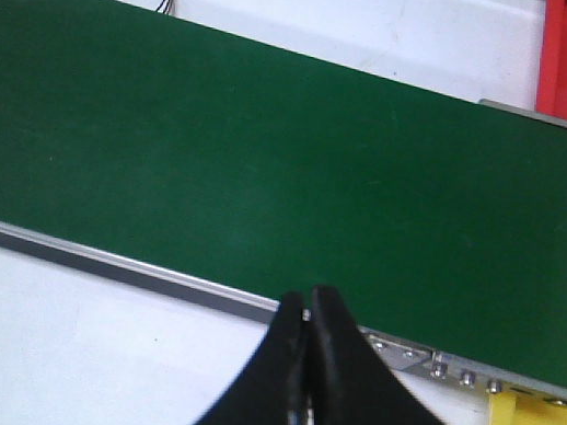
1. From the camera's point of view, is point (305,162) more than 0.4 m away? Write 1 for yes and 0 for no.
0
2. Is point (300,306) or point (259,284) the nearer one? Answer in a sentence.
Point (300,306) is closer to the camera.
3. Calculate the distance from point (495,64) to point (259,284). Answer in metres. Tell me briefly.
About 0.268 m, straight-line.
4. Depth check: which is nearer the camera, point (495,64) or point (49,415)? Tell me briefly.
Point (49,415), it seems.
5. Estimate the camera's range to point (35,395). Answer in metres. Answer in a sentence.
The depth is 0.314 m.
